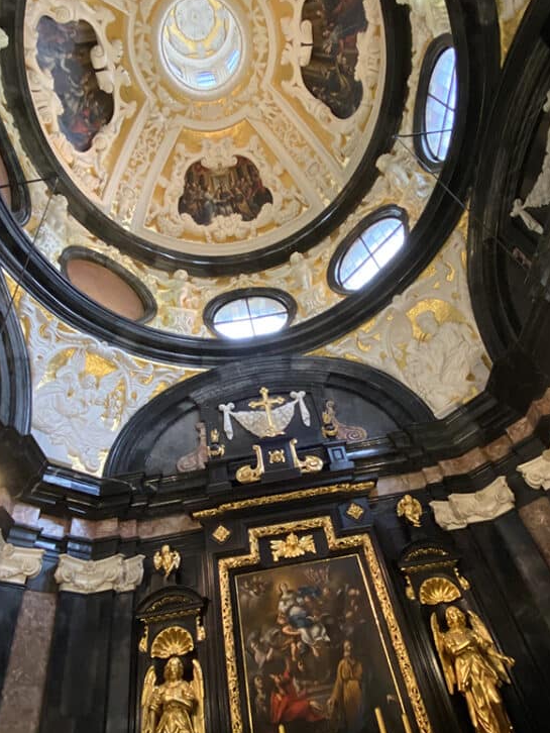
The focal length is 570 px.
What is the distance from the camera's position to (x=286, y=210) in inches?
587

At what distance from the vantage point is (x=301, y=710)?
7.98m

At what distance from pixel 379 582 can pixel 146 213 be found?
10.2 metres

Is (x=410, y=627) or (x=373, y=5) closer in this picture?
(x=410, y=627)

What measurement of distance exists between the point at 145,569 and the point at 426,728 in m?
5.12

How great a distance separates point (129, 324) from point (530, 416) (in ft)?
27.0

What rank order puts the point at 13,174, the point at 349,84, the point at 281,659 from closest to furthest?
the point at 281,659
the point at 13,174
the point at 349,84

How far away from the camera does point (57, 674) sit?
26.6 ft

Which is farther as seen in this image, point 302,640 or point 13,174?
point 13,174

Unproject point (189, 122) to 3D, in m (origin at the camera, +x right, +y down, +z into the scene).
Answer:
(-2.22, -6.25, 14.96)

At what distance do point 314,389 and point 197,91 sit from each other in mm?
8337

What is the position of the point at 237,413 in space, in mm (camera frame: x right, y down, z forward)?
(-817, 1038, 12316)

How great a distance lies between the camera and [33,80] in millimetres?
11910

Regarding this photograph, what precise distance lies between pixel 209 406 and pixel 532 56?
841cm

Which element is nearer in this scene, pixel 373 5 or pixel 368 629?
pixel 368 629

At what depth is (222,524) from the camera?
1030 centimetres

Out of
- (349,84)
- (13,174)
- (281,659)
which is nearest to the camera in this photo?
(281,659)

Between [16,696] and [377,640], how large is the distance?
5224 mm

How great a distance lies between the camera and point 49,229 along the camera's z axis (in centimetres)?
1200

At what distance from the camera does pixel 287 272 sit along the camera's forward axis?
47.1ft

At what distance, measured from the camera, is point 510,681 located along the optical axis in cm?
789

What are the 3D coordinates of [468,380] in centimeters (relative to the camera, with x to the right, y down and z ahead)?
(376, 29, 1116)

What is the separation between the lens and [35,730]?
7441 mm
